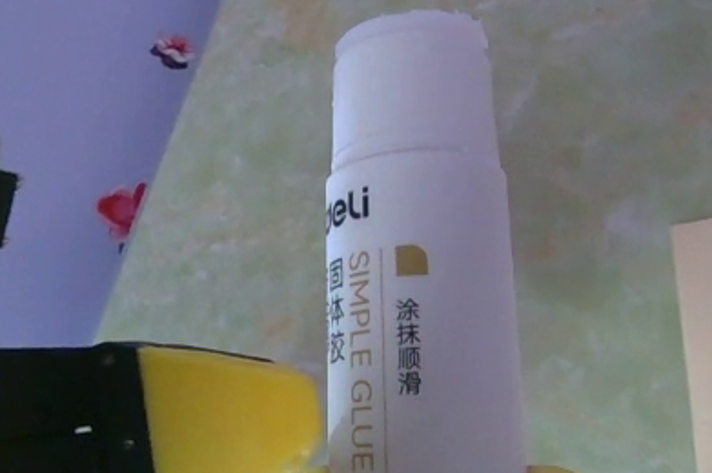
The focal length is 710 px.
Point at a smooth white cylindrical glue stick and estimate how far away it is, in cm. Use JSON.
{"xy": [427, 453], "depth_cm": 7.9}
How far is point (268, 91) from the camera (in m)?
0.57
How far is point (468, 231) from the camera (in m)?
0.09
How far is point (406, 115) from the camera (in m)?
0.09
